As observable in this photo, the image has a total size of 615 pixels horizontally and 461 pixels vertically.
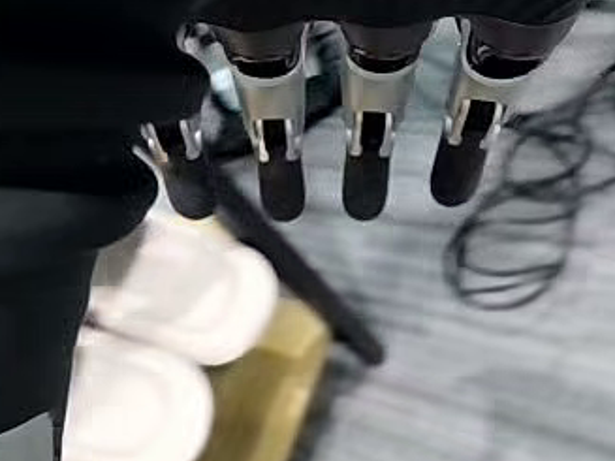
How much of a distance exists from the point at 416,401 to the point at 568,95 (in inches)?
19.05

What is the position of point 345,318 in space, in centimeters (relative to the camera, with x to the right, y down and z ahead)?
(4.6, 10.8, 71.5)

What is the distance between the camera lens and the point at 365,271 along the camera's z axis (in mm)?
864

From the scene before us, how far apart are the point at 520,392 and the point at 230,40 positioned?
651 mm

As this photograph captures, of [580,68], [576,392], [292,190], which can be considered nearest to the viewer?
[292,190]

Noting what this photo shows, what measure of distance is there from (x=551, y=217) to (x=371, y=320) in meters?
0.270

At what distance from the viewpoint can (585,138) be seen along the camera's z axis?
0.805 meters

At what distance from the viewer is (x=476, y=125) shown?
145 mm

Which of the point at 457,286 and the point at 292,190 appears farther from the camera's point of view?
the point at 457,286

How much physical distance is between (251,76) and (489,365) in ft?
2.107

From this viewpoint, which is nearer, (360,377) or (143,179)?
(143,179)

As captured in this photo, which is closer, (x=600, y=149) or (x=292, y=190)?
(x=292, y=190)

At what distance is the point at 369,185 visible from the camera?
7.10 inches

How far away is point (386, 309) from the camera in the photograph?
2.671ft

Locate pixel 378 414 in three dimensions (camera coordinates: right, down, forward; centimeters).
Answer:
(9.2, 23.7, 73.5)

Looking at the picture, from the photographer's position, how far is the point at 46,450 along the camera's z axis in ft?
0.234

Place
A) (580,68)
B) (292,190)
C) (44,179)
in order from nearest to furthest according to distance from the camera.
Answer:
(44,179) → (292,190) → (580,68)

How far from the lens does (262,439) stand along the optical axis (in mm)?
672

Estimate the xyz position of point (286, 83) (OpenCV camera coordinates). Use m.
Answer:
(-0.005, -0.033, 0.143)

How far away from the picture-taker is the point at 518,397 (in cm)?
66.7

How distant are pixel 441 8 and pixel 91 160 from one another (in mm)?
51

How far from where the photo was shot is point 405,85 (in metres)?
0.145

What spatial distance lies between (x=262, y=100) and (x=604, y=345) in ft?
2.085
